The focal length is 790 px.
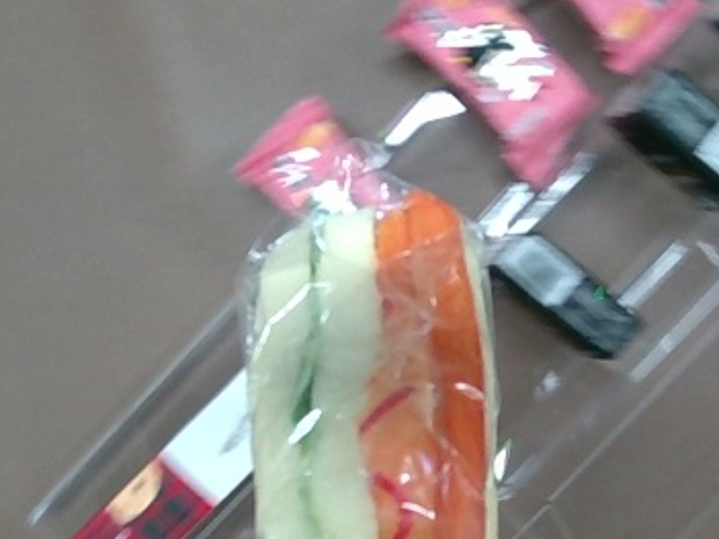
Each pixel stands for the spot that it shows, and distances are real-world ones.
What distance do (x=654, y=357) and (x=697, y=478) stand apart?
8.7 centimetres

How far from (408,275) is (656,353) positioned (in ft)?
1.281

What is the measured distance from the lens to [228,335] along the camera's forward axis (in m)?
0.509

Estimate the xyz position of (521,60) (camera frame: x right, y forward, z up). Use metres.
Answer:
(0.087, 0.423, 0.111)

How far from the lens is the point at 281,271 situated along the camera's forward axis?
0.154 metres

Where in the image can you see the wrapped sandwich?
(371,451)

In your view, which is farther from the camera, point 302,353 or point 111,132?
point 111,132

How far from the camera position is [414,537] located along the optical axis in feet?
0.407

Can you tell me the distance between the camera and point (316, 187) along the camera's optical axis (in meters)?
0.433

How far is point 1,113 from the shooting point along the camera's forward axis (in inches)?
20.26

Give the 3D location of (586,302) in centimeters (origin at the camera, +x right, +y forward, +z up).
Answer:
(10.4, 35.2, -1.5)

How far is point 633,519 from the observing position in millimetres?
497

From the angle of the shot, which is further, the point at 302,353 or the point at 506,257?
the point at 506,257

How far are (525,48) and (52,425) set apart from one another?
37.1 centimetres

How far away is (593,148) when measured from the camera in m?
0.486

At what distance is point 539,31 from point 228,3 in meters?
0.191

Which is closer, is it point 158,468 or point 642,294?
point 158,468

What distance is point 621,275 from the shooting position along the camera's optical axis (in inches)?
19.31
